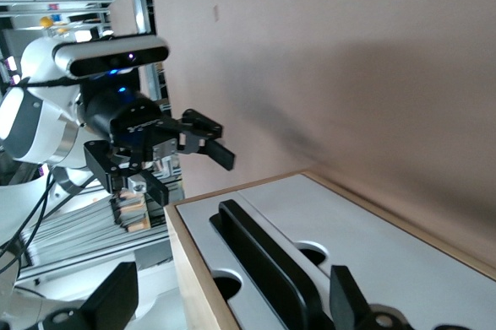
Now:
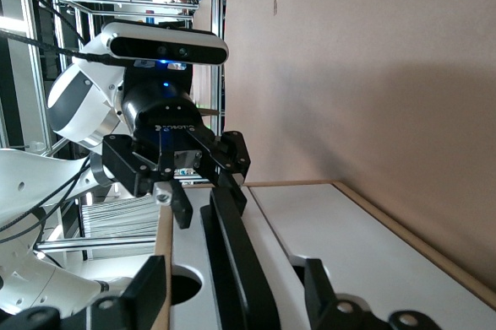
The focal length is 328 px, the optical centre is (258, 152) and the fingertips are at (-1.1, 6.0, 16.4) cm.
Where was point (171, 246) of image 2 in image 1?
[201, 254]
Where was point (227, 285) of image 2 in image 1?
[264, 278]
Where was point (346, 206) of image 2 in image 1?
[322, 192]
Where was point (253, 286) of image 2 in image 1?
[297, 277]
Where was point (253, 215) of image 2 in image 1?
[252, 215]
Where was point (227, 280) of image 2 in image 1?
[263, 274]
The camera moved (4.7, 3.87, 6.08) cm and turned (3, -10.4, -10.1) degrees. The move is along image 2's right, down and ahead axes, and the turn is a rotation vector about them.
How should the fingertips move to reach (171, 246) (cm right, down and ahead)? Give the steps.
Same point in image 1: (201, 254)
Lens distortion: small
Corrected for the turn = (201, 254) rotated by (-3, 10.4, 10.1) degrees = (242, 264)
Disparity in x = 242 − 171 = 71 px
Pixels from centre = 242 − 258 = -16 px
Depth = (focal length × move right − pixels from centre × move ahead) ÷ disparity = (328 × 4.7 − (-16) × 6.08) ÷ 71 = (1541.6 − (-97.28)) ÷ 71 = 1638.88 ÷ 71 = 23.1 cm
Right of the camera = (x − centre x) × depth ÷ focal length = (171 − 258) × 23.1 ÷ 328 = -6.1 cm
Down from the camera = (y − centre y) × depth ÷ focal length = (246 − 152) × 23.1 ÷ 328 = 6.6 cm
Offset = (right, down, depth) − fingertips = (-6.1, 6.6, 23.1) − (-1.1, 6.0, 16.4) = (-5.0, 0.6, 6.7) cm
If I closed now, would that point be between the fingertips? no
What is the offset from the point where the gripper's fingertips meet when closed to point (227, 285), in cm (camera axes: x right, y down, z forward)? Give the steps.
Same point in image 1: (264, 278)
Lens distortion: small
Corrected for the turn = (264, 278) rotated by (-3, 10.4, 10.1) degrees = (300, 304)
Disparity in x = 300 − 227 = 73 px
Pixels from centre = 300 − 258 = 42 px
Depth = (focal length × move right − pixels from centre × move ahead) ÷ disparity = (328 × 4.7 − 42 × 6.08) ÷ 73 = (1541.6 − 255.36) ÷ 73 = 1286.24 ÷ 73 = 17.6 cm
Right of the camera = (x − centre x) × depth ÷ focal length = (227 − 258) × 17.6 ÷ 328 = -1.7 cm
Down from the camera = (y − centre y) × depth ÷ focal length = (285 − 152) × 17.6 ÷ 328 = 7.1 cm
Offset = (right, down, depth) − fingertips = (-1.7, 7.1, 17.6) − (-1.1, 6.0, 16.4) = (-0.6, 1.1, 1.2) cm
If I closed now, would that point be between the fingertips? maybe
